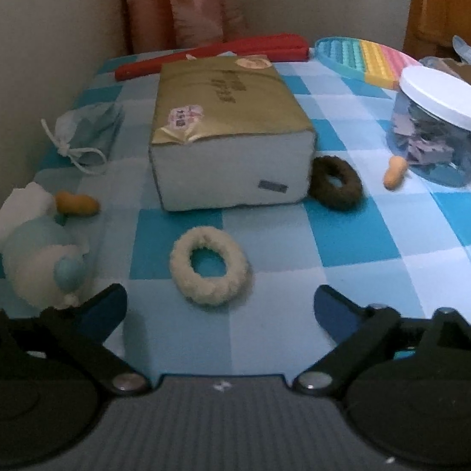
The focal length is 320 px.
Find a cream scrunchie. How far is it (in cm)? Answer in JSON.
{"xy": [217, 291], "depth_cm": 15.3}
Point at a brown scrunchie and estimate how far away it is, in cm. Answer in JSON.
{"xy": [332, 197], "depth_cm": 19.4}
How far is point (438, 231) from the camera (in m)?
0.183
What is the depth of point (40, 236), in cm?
13.9
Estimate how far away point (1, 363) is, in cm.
5.4
